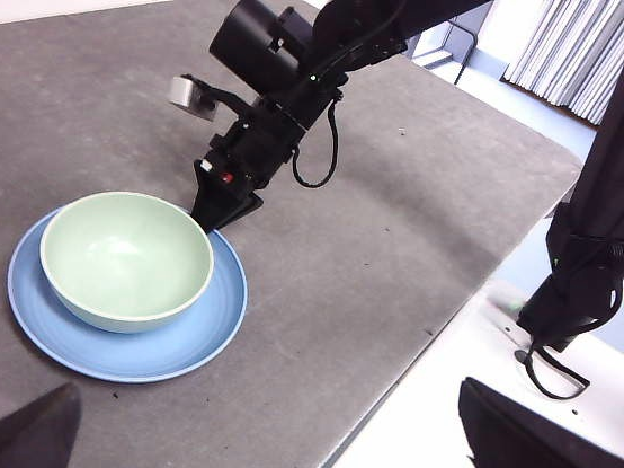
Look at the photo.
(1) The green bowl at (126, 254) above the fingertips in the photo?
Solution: Yes
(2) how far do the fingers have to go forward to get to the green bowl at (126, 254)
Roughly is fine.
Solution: Roughly 367 millimeters
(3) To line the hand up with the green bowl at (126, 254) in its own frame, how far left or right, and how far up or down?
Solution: 142 millimeters to the left / 88 millimeters down
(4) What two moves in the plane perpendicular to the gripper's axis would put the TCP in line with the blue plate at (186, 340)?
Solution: 78 millimeters to the left / 147 millimeters down
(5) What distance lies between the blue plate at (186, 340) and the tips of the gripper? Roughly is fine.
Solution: Roughly 344 millimeters
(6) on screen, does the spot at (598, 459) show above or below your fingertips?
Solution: Below
